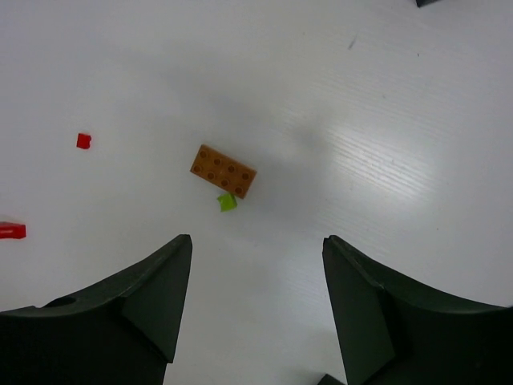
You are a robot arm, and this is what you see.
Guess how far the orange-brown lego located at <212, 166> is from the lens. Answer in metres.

0.324 metres

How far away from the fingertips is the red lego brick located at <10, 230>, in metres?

0.376 metres

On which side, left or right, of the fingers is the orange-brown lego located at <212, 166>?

Left

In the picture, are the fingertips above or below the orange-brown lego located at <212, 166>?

Below

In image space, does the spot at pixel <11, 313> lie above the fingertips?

No

